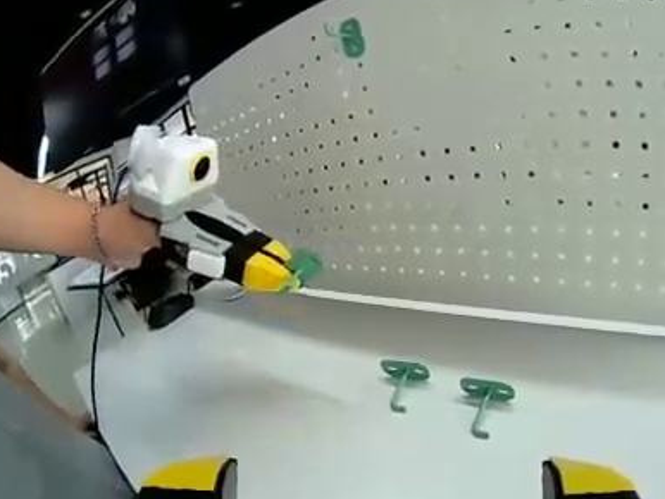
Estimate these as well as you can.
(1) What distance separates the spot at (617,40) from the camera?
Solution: The spot at (617,40) sits about 183mm away.
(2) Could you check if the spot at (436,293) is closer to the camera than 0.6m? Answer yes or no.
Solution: yes
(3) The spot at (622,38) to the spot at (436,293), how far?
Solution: I'd say 327mm.
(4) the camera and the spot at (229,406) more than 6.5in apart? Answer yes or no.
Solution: yes
